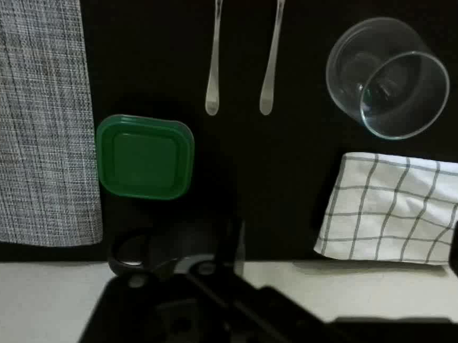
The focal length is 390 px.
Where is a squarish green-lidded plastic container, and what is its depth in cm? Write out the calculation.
Position in the image: (143, 143)
Opposite edges: (96, 152), (192, 163)
Size in pixels = √((192 - 96)² + (163 - 152)²) = 97 px
Real size ≈ 9.0 cm
Depth = focal length · real size / size in pixels = 390 · 9.0 / 97 = 36.2 cm
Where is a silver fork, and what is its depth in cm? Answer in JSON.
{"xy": [269, 78], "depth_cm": 38.3}
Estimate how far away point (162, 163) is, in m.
0.386
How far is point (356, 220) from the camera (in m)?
0.477
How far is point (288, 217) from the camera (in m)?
0.488
